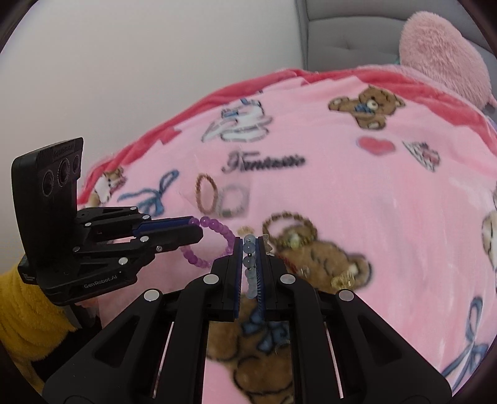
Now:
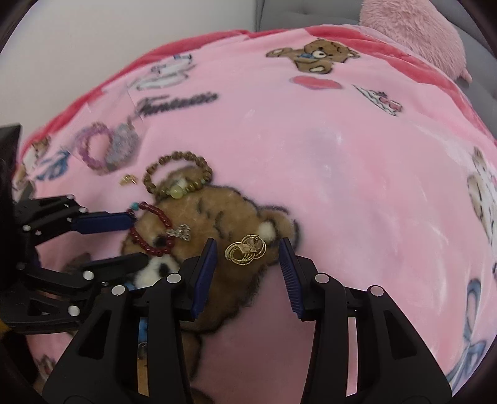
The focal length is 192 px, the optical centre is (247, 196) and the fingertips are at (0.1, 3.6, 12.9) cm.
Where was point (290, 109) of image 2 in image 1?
[362, 177]
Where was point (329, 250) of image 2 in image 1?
[387, 280]
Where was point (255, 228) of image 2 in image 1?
[346, 268]
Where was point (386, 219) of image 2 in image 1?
[420, 259]
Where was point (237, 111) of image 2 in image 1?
[324, 177]
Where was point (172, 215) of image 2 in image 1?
[293, 261]
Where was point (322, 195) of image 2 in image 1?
[385, 245]
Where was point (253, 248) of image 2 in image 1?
[346, 279]
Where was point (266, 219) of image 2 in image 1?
[352, 262]
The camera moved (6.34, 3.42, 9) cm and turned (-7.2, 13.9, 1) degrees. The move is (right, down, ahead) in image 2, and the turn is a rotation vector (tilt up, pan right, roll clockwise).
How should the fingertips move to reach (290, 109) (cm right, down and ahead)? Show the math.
Match in image 1: (362, 177)
Lens distortion: too large to triangulate
Depth by eye ~ 20.7 cm
Right of the camera ~ 5.2 cm
Down from the camera ~ -10.3 cm
From the fingertips = (right, down, depth) - fingertips = (5.2, -10.3, 20.7) - (0.1, 3.6, 12.9) = (5.1, -13.9, 7.8) cm
If I closed now, would that point be between the fingertips? no
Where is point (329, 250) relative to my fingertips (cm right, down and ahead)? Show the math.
Match in image 1: (387, 280)
Lens distortion: too large to triangulate
Depth by eye ~ 11.7 cm
Right of the camera ~ 5.5 cm
Down from the camera ~ 3.6 cm
From the fingertips = (right, down, depth) - fingertips = (5.5, 3.6, 11.7) - (0.1, 3.6, 12.9) = (5.4, 0.0, -1.2) cm
If I closed now, would that point be between the fingertips? no
